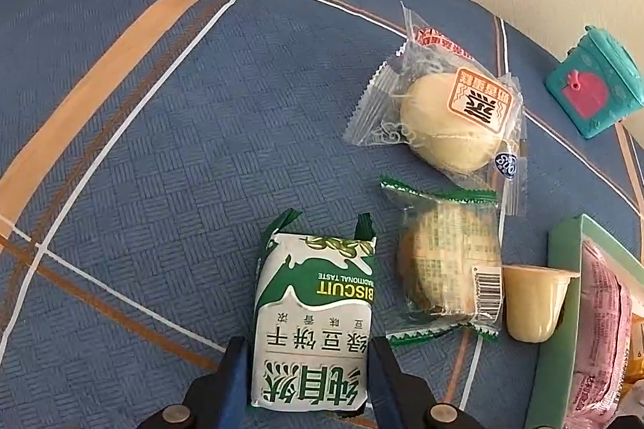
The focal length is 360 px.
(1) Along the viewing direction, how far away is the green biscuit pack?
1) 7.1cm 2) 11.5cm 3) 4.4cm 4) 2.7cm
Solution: 2
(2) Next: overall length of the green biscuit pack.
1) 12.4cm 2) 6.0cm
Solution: 2
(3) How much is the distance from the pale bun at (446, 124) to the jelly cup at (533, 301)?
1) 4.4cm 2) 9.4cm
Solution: 2
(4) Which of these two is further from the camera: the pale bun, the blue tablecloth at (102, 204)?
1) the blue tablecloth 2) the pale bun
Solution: 2
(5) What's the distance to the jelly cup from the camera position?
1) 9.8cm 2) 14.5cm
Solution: 2
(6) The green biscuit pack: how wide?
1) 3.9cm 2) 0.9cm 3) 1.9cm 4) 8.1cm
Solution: 1
